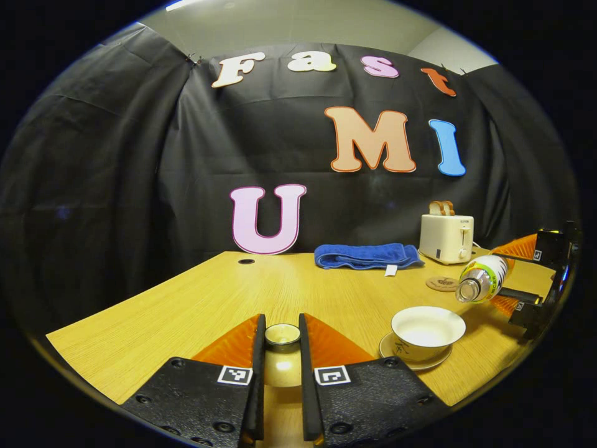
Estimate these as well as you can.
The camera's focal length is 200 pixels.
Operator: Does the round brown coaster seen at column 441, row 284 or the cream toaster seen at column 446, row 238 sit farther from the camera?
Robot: The cream toaster.
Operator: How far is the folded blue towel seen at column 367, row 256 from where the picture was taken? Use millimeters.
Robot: 568 millimeters.
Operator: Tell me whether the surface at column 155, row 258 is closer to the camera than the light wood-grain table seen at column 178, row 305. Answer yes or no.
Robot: No.
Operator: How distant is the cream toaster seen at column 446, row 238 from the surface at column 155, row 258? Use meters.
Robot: 1.021 meters.
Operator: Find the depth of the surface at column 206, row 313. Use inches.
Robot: 10.0 inches.
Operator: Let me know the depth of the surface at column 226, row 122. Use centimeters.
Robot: 74.8 centimeters.
